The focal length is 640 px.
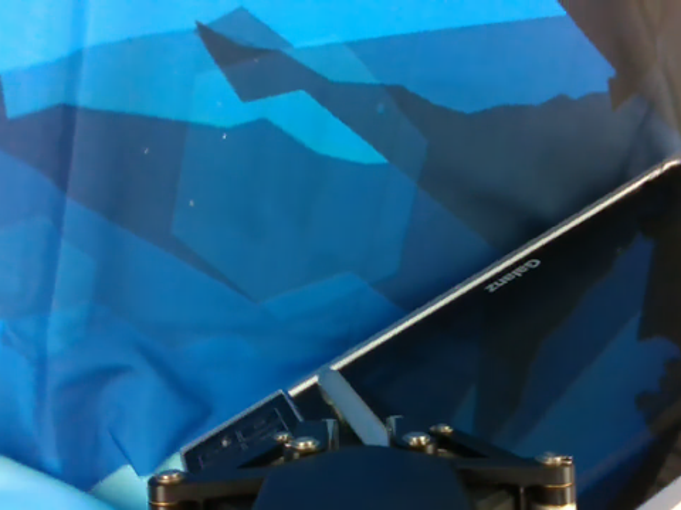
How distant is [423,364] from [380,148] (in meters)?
0.155

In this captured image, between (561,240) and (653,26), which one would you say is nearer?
(561,240)

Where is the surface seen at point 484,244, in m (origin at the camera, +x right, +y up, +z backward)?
(0.115, 0.008, -0.506)

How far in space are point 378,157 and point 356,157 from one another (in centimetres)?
1.6

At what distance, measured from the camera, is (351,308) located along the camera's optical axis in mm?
478

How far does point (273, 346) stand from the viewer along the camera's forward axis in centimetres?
46.3

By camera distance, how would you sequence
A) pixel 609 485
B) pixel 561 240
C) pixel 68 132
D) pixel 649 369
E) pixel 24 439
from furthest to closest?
1. pixel 561 240
2. pixel 24 439
3. pixel 68 132
4. pixel 649 369
5. pixel 609 485

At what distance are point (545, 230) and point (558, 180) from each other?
4.1 centimetres

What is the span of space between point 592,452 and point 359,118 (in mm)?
259

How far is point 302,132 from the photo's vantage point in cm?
43.2

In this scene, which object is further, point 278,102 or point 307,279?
point 307,279

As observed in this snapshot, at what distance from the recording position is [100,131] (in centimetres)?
38.8

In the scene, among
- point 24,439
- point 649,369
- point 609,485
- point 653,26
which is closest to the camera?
point 609,485

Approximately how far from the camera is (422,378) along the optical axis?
0.402 m

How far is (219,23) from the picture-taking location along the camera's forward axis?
397 mm

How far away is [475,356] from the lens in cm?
40.0

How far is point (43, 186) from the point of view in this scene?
0.385m

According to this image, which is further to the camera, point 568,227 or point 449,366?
point 568,227

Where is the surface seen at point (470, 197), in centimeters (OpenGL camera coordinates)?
(10.0, 4.4, -49.1)

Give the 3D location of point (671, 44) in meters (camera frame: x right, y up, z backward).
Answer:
(0.274, 0.174, -0.524)

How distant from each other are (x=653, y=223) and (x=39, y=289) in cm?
40.8

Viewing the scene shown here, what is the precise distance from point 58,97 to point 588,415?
339mm

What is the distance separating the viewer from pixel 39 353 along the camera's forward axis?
0.404m
